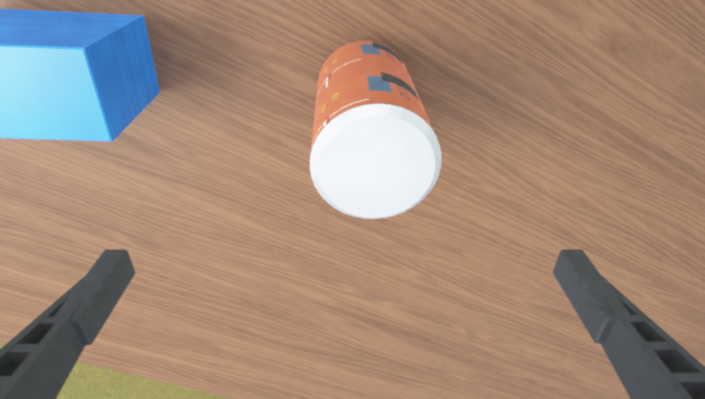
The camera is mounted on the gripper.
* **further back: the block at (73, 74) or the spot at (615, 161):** The spot at (615, 161)
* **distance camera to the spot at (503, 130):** 13 in
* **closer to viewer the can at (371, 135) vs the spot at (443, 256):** The can at (371, 135)
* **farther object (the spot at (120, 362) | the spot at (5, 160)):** The spot at (120, 362)
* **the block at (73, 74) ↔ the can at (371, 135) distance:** 6 in
